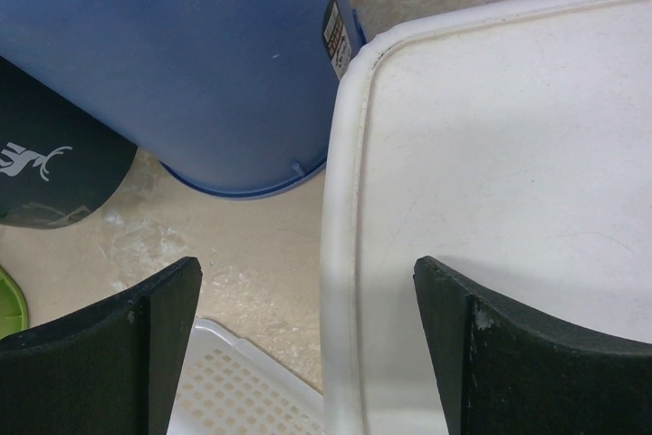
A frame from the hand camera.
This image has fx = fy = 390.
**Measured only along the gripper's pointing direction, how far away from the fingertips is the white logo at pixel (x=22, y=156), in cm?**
About 14.8 centimetres.

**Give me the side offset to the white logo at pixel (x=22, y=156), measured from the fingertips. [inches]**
Estimate: 8.8 inches left.

